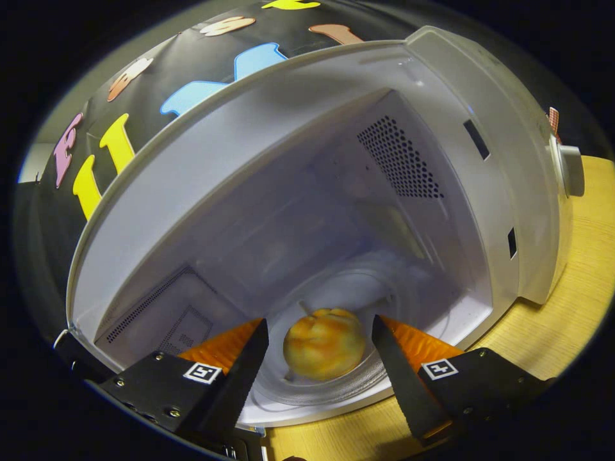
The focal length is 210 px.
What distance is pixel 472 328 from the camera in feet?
0.321

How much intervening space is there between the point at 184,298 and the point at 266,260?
14.0 centimetres

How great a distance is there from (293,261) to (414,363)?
25.6 centimetres

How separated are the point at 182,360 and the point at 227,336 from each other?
43mm

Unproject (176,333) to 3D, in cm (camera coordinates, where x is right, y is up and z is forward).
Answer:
(-16.1, -13.8, 18.6)

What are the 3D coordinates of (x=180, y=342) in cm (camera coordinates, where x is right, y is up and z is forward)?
(-15.5, -14.9, 17.9)

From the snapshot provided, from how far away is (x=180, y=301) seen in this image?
0.743 ft

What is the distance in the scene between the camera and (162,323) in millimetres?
177

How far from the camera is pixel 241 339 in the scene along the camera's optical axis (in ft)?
0.347

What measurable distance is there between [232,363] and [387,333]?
3.63 inches

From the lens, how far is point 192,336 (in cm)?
20.4

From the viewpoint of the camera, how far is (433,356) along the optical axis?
0.071 metres

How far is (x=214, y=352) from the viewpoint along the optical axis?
86 mm

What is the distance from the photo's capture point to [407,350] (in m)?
0.082
